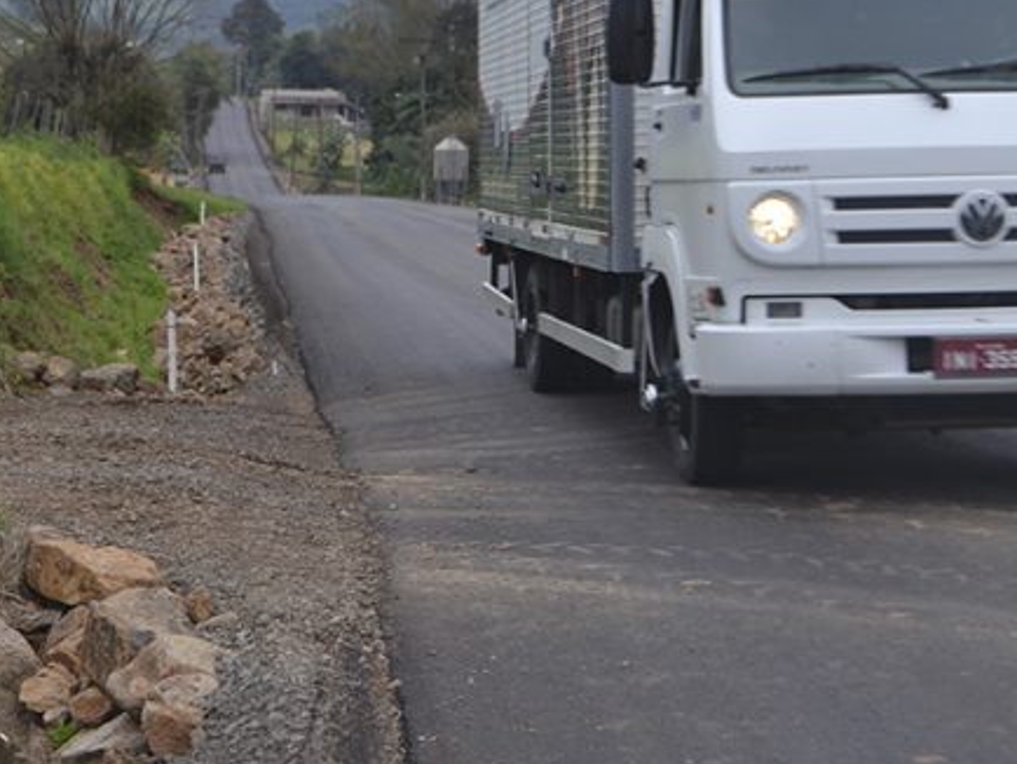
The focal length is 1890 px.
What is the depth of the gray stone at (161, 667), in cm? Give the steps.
Edge pixels: (105, 682), (217, 656)
Real size: about 35.3 cm
Apparent size = sqrt((217 - 105)^2 + (682 - 656)^2) = 115 px
Depth = focal length * real size / apparent size = 1890 * 35.3 / 115 = 580.1 cm
